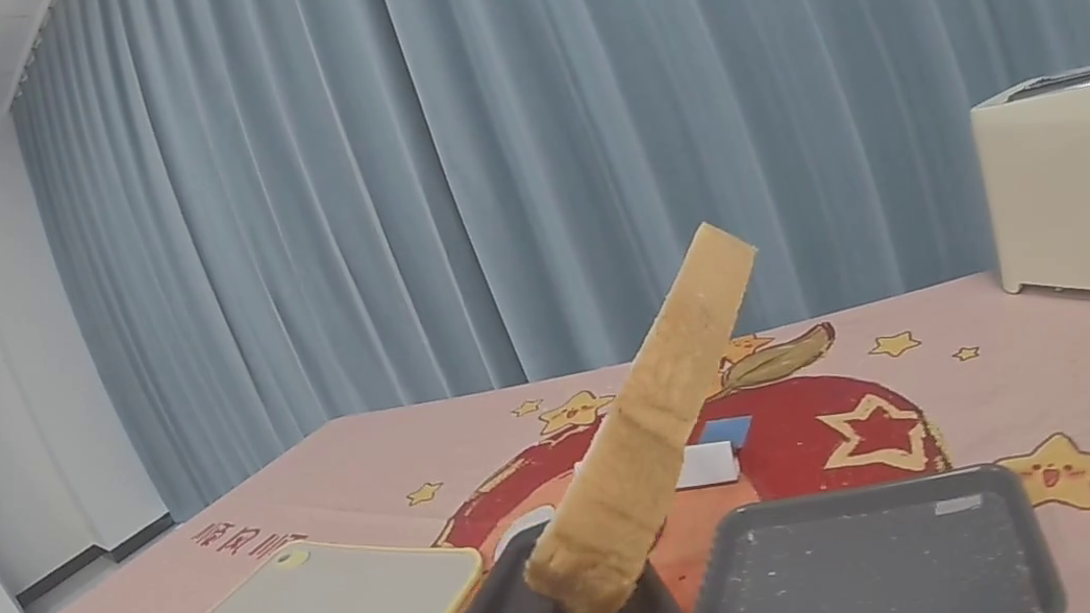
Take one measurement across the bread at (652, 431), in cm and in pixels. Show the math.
Actual size ~ 1.2 cm
Edge pixels: (609, 410), (686, 449)
Size in the image = sqrt((686 - 609)**2 + (449 - 410)**2) = 86 px
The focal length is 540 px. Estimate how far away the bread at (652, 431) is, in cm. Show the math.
Distance = focal length * actual size / size in the image = 540 * 1.2 / 86 = 7.5 cm
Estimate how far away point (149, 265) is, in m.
1.897
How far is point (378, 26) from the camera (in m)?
1.164
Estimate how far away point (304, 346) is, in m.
1.615
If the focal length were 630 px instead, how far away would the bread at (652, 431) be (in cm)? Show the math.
Distance = focal length * actual size / size in the image = 630 * 1.2 / 86 = 8.8 cm
